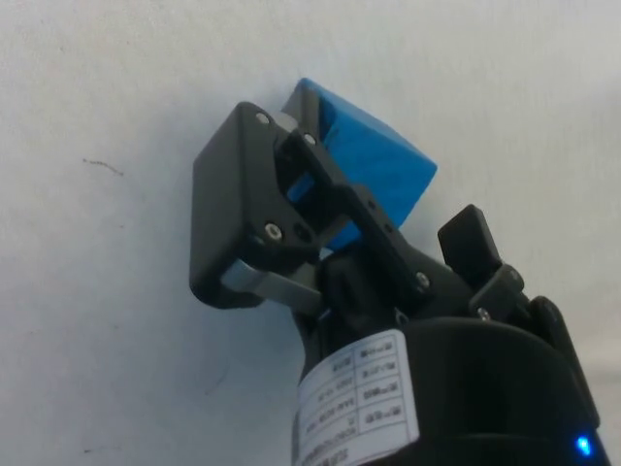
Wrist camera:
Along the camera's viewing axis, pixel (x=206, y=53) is 22.9cm out.
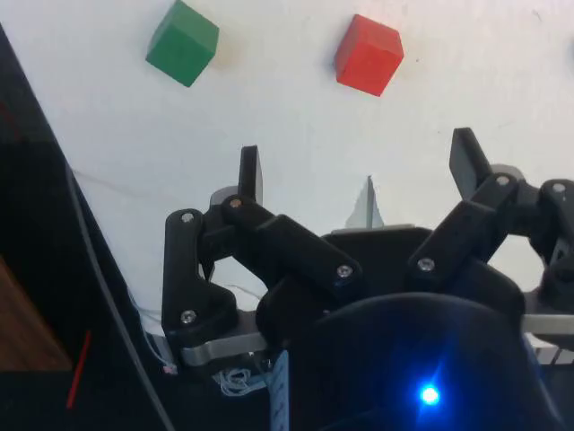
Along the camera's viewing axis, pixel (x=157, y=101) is 62.0cm out.
